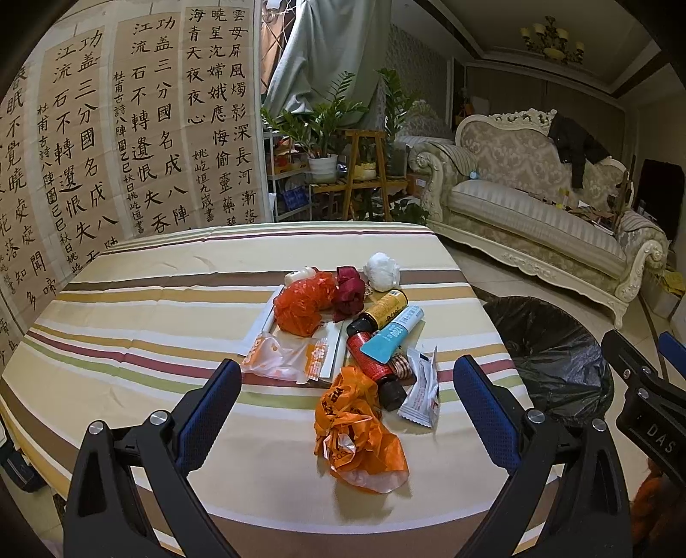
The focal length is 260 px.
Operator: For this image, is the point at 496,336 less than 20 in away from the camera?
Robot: Yep
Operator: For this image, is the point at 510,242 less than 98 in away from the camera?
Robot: Yep
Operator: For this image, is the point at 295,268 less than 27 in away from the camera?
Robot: Yep
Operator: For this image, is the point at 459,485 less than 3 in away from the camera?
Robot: Nope
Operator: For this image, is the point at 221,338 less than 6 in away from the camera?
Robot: Nope
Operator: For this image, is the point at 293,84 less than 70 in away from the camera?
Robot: Yep
